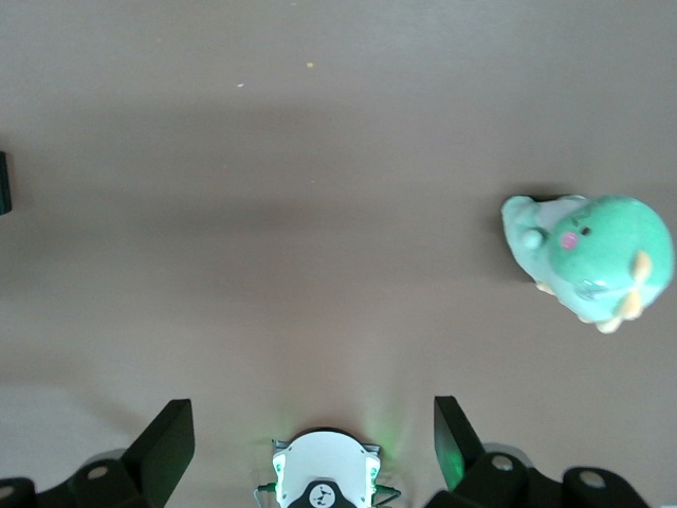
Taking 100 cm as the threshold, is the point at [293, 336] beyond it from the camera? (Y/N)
N.

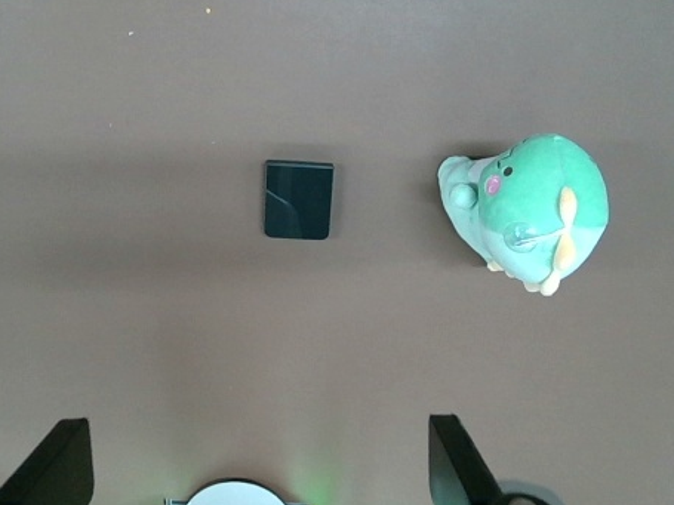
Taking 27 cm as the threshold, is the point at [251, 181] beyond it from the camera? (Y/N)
Y.

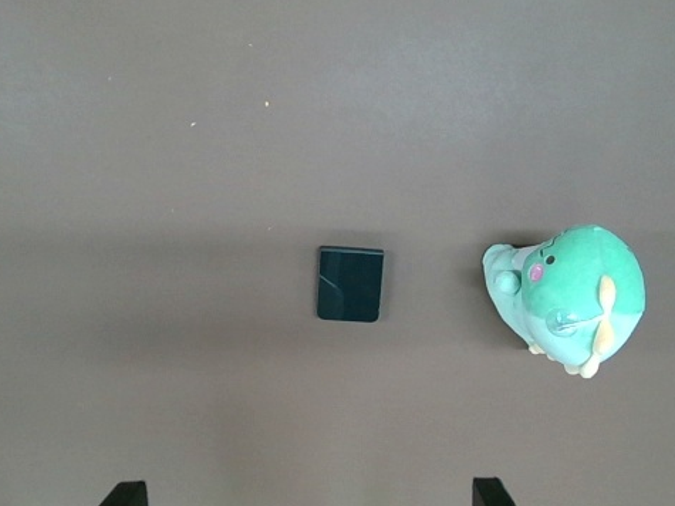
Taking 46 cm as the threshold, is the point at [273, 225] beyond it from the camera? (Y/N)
Y.

